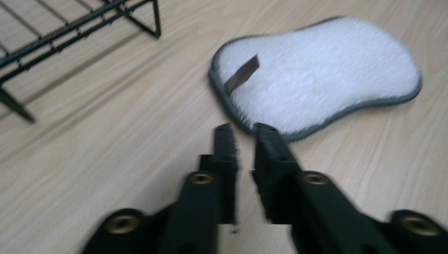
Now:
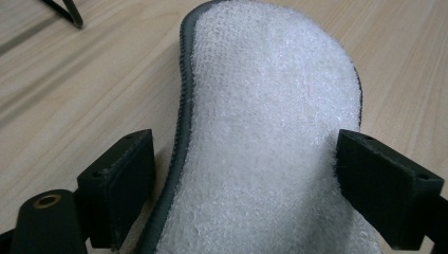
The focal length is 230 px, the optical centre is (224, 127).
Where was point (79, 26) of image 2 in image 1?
[157, 38]
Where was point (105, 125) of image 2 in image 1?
[179, 99]
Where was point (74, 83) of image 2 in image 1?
[156, 72]
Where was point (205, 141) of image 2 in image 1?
[249, 108]
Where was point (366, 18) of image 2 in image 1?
hidden
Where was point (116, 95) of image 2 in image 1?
[185, 81]
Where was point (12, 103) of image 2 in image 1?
[117, 83]
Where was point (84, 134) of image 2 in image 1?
[165, 104]
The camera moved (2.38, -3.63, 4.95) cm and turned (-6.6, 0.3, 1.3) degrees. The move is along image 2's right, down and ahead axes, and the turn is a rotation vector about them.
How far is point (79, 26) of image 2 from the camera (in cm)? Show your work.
Same point in image 1: (157, 38)
Lens distortion: small
Corrected for the turn = (157, 38) rotated by (6.6, -0.3, -1.3) degrees = (150, 7)
Shift in x = 150 − 79 = 71 px
Pixels from centre = 150 − 224 = -74 px
Depth = (focal length × move right − pixels from centre × move ahead) / shift = (230 × 2.38 − (-74) × 4.95) / 71 = (547.4 − (-366.3)) / 71 = 913.7 / 71 = 12.9 cm
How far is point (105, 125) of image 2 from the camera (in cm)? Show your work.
Same point in image 1: (179, 99)
Lens distortion: small
Corrected for the turn = (179, 99) rotated by (6.6, -0.3, -1.3) degrees = (176, 73)
Shift in x = 176 − 105 = 71 px
Pixels from centre = 176 − 224 = -48 px
Depth = (focal length × move right − pixels from centre × move ahead) / shift = (230 × 2.38 − (-48) × 4.95) / 71 = (547.4 − (-237.6)) / 71 = 785 / 71 = 11.1 cm
